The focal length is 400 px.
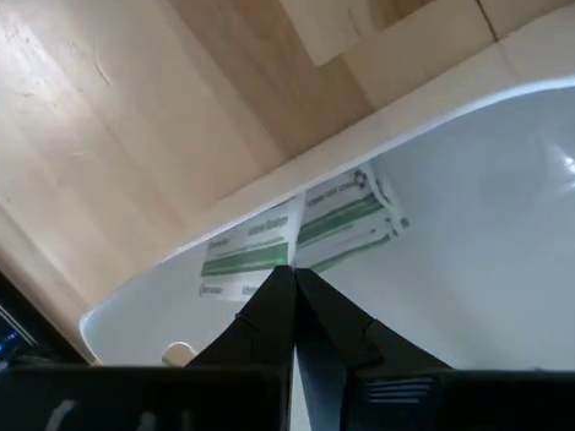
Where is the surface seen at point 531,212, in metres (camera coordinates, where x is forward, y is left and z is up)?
(0.134, -0.079, 0.001)

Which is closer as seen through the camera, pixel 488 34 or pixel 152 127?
pixel 488 34

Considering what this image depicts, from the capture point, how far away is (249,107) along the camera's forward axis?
0.512 feet

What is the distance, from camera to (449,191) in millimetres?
141

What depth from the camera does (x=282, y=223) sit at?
12.5cm

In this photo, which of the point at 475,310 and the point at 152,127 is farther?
the point at 152,127

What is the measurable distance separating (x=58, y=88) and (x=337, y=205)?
15.1cm

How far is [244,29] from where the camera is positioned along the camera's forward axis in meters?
0.140

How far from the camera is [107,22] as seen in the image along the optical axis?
0.160 metres

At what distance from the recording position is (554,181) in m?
0.126

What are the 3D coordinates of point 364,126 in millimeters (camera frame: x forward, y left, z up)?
(133, -25, 29)

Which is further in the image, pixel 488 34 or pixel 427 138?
pixel 427 138

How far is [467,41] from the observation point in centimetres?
11.7

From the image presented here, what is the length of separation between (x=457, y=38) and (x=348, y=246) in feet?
0.276

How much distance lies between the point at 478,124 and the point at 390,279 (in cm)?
7.2

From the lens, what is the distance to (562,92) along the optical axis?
0.114 metres

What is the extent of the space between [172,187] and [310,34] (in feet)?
0.339
